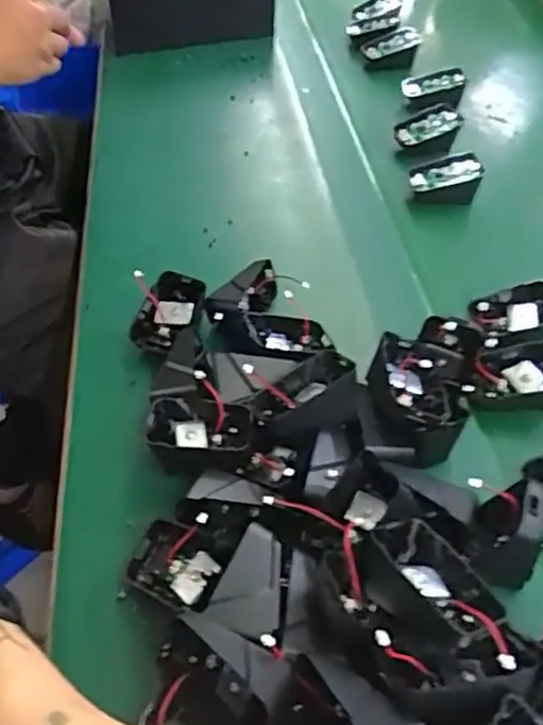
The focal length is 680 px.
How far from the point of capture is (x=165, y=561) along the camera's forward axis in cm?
42.1

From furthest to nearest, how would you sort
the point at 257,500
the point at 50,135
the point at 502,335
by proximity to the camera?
the point at 50,135
the point at 502,335
the point at 257,500

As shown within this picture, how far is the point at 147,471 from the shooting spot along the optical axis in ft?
1.583

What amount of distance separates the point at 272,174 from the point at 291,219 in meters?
0.063

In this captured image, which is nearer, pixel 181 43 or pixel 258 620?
pixel 258 620

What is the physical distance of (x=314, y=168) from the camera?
718 millimetres

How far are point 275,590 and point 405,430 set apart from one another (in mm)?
138

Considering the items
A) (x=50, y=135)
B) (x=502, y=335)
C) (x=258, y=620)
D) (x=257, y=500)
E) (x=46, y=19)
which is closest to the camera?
(x=258, y=620)

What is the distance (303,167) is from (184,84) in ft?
0.883

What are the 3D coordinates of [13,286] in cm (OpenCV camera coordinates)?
(-25.1, -7.4, 63.8)

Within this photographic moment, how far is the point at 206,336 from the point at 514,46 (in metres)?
1.059

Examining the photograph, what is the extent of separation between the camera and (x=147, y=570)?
1.371ft

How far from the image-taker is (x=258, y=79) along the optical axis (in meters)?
0.853

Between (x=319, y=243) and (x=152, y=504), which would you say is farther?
(x=319, y=243)

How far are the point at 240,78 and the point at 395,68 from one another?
0.218 meters

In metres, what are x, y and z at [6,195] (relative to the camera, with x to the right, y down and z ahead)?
(-0.289, -0.183, 0.707)

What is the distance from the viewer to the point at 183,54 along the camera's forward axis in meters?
0.901

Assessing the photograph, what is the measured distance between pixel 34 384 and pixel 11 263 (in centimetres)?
12.8

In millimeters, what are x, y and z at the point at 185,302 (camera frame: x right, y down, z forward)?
(-72, -50, 557)

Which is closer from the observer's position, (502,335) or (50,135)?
(502,335)

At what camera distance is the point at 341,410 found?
44.8 centimetres

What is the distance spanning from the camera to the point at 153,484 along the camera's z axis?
1.559 ft

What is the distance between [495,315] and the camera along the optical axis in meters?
0.591
